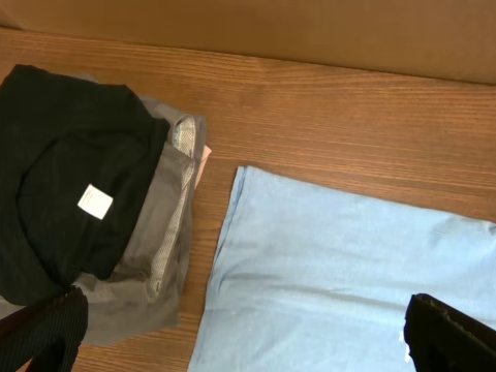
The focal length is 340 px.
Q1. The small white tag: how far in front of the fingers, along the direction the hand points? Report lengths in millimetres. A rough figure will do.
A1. approx. 247 millimetres

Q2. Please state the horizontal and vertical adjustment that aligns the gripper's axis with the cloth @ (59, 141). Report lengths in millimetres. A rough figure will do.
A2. 193 millimetres to the left / 36 millimetres down

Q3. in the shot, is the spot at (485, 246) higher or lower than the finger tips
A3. higher

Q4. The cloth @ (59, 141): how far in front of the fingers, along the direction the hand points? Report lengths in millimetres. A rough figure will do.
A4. approx. 257 millimetres

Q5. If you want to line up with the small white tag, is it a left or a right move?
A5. left

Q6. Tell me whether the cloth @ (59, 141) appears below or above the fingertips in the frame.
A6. above

